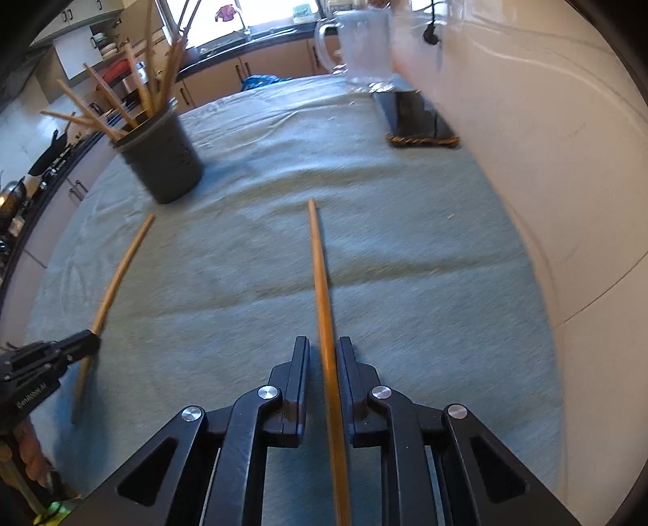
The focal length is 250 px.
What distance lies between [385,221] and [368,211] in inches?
0.62

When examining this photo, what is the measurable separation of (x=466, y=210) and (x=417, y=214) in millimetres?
44

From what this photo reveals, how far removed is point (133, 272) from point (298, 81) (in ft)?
1.499

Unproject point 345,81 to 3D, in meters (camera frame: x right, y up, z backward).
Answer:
(0.047, 0.361, -0.345)

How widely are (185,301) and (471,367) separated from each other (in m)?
0.193

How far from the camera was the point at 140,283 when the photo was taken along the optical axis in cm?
18.3

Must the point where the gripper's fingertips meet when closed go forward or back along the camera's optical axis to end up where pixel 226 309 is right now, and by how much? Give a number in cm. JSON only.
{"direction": "forward", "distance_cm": 2.6}

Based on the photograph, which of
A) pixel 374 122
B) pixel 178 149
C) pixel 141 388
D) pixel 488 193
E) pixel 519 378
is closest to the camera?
pixel 519 378

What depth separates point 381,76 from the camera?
0.283 metres

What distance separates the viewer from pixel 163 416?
0.123m

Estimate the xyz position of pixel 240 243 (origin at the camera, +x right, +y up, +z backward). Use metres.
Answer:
(-0.060, 0.027, -0.182)

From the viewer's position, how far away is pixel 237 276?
16.7cm

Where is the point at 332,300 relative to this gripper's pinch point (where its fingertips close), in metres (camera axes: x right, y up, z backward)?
(0.007, 0.024, -0.018)

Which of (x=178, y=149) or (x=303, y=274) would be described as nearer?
(x=303, y=274)

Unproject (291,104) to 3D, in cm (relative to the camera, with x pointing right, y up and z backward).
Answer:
(-4.3, 26.6, -30.9)

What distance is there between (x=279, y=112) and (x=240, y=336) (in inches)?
12.54

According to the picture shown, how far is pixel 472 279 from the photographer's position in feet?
0.451

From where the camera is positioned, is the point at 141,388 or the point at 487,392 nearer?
the point at 487,392

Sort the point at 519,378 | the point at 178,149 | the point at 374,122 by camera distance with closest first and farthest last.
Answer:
the point at 519,378, the point at 178,149, the point at 374,122

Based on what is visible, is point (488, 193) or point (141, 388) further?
point (488, 193)

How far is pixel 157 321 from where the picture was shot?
0.526 feet

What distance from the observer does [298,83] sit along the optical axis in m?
0.371

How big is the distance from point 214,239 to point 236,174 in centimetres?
8.6

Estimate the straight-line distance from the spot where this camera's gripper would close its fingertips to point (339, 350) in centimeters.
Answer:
1.7

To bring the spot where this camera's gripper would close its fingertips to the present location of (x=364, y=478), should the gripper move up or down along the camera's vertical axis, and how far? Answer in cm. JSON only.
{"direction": "down", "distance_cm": 6.5}

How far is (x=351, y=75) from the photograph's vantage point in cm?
29.7

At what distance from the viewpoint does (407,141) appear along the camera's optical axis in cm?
20.9
